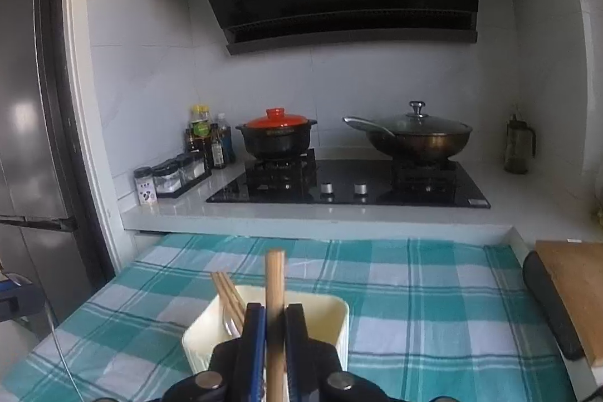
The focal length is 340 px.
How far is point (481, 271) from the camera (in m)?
0.571
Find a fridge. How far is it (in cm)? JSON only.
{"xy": [19, 156], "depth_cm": 94.7}
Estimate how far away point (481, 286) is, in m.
0.531
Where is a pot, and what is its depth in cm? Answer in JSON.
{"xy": [279, 133], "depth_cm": 94.8}
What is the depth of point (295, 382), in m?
0.077
